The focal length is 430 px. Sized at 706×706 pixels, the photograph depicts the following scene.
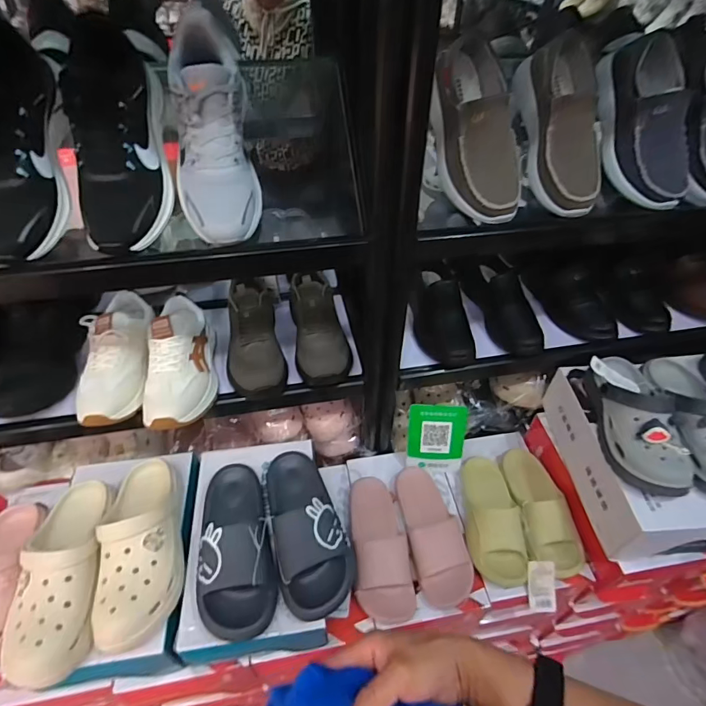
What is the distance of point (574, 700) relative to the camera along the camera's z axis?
1.161 feet

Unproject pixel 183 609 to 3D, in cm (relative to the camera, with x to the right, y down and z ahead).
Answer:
(-24.4, 36.9, 63.3)

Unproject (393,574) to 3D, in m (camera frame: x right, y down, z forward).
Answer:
(0.069, 0.374, 0.734)

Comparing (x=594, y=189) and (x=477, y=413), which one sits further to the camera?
(x=477, y=413)

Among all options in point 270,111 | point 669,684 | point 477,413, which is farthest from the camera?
point 270,111

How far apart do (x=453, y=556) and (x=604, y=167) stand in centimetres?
70.3

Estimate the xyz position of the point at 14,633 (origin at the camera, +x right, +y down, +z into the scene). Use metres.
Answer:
(-0.431, 0.357, 0.565)

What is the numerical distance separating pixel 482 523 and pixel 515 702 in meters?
0.440

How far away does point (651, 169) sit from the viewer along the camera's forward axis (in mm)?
638

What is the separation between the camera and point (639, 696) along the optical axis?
3.764 ft

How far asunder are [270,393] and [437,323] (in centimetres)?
33.3

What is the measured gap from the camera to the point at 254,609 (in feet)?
1.998

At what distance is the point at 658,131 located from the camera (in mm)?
624

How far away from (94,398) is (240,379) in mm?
219

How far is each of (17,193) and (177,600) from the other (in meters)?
0.570

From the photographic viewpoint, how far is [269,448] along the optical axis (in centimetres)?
83.3

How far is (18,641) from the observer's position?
0.556 metres

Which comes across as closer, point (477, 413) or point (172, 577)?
point (172, 577)

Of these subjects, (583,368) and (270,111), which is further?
(270,111)

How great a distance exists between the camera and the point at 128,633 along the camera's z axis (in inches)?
22.57

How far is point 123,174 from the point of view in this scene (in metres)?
0.517

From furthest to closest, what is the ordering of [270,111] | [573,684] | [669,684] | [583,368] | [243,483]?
[270,111] → [669,684] → [583,368] → [243,483] → [573,684]

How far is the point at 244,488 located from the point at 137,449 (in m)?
0.315
